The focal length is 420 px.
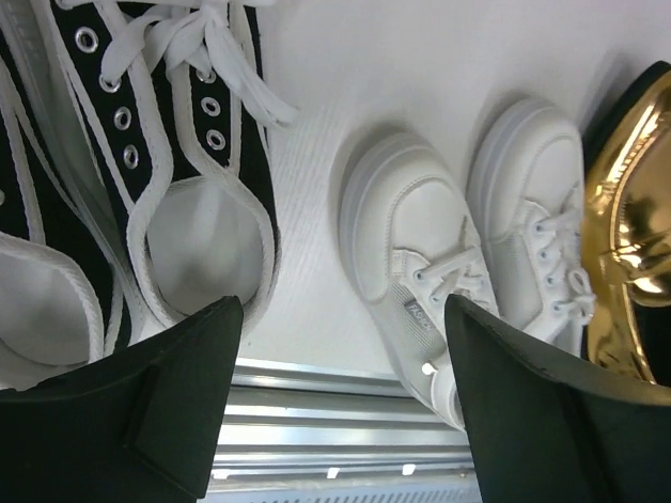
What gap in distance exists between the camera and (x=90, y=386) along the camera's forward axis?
0.073 m

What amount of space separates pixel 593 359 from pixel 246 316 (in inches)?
14.42

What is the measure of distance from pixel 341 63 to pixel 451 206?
0.109 metres

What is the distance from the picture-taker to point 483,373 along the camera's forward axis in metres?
0.107

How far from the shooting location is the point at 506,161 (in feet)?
0.927

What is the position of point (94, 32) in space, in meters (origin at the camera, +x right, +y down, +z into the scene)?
(-0.086, -0.079, 0.149)

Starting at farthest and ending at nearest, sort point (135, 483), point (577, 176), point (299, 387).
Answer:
point (299, 387) → point (577, 176) → point (135, 483)

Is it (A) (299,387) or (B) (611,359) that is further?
(B) (611,359)

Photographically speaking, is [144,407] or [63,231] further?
[63,231]

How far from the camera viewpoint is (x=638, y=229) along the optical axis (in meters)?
0.333

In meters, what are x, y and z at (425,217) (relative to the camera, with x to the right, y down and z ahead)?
(0.055, -0.021, 0.255)

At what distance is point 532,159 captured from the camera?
27.6cm

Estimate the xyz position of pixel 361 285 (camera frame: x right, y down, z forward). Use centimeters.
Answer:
(1.8, 2.3, 28.6)

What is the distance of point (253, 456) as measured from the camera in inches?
13.57

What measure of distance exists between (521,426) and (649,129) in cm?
32.0

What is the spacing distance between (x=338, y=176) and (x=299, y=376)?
16.3 centimetres

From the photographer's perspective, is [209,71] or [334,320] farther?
[334,320]

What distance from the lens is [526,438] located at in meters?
0.082

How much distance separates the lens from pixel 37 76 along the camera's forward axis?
183 millimetres

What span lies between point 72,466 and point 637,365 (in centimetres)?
43.1

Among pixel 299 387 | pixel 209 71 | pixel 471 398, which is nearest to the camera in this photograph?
pixel 471 398

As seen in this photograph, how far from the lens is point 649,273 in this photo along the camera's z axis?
33.0 centimetres

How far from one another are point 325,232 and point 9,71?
0.184 m
